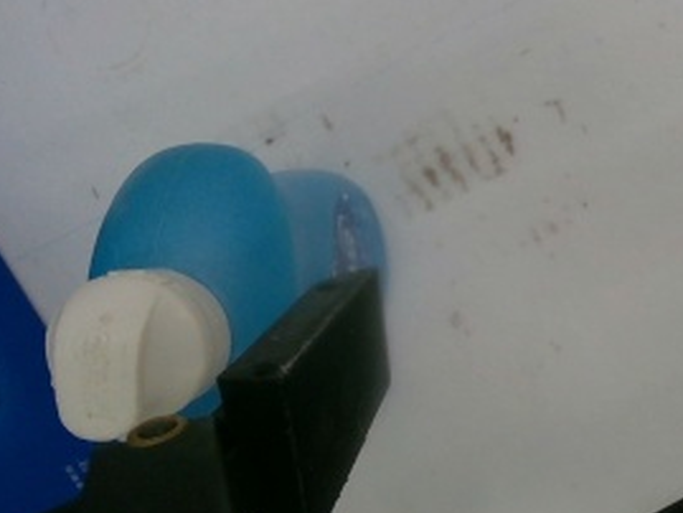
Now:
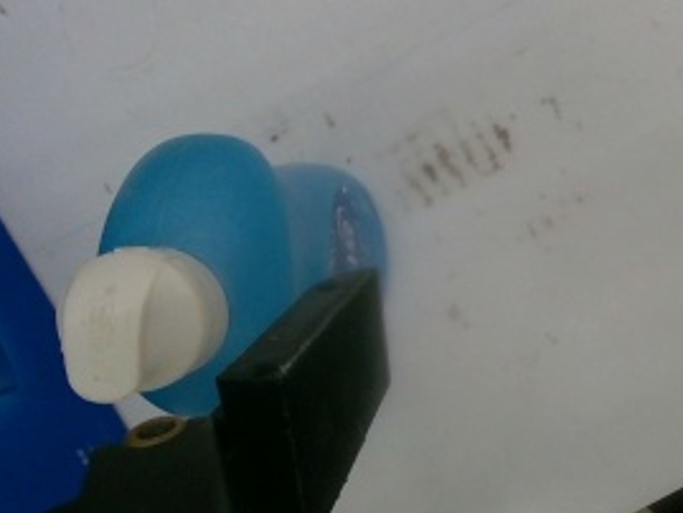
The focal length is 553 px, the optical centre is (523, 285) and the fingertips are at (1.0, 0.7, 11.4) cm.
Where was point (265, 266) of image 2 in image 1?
[266, 282]
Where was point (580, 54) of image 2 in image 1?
[585, 55]
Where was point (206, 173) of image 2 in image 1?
[204, 187]
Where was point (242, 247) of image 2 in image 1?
[242, 264]
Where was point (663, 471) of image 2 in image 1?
[667, 480]
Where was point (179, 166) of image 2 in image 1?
[175, 180]
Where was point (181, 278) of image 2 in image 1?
[180, 302]
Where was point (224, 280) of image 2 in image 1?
[225, 300]
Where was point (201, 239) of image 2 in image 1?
[200, 259]
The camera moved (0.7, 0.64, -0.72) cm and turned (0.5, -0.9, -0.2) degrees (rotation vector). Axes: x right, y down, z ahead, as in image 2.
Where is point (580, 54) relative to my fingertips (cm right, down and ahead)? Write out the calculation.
Match in image 1: (585, 55)
Lens distortion: small, but the point shifts too little to triangulate reliably
Estimated depth ≈ 30.7 cm
Right of the camera = (x − centre x) × depth / focal length = (580 − 523) × 30.7 / 553 = 3.2 cm
Down from the camera = (y − centre y) × depth / focal length = (54 − 285) × 30.7 / 553 = -12.8 cm
From the fingertips = (right, down, depth) − fingertips = (3.2, -12.8, 30.7) − (1.0, 0.7, 11.4) = (2.2, -13.5, 19.3) cm
Is that point where the fingertips would close? no
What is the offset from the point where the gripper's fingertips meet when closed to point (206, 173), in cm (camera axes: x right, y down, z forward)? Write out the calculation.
Match in image 1: (204, 187)
Lens distortion: small
Corrected for the turn = (204, 187) rotated by (-0.5, 0.9, 0.2) degrees = (216, 192)
Parallax in y = 192 − 173 = 19 px
Pixels from centre = 192 − 285 = -93 px
Depth = (focal length × move down − pixels from centre × move ahead) / parallax = (553 × 0.64 − (-93) × (-0.72)) / 19 = (353.92 − 66.96) / 19 = 286.96 / 19 = 15.1 cm
Right of the camera = (x − centre x) × depth / focal length = (206 − 523) × 15.1 / 553 = -8.7 cm
Down from the camera = (y − centre y) × depth / focal length = (173 − 285) × 15.1 / 553 = -3.1 cm
From the fingertips = (right, down, depth) − fingertips = (-8.7, -3.1, 15.1) − (1.0, 0.7, 11.4) = (-9.7, -3.8, 3.7) cm
Is that point where the fingertips would close? no
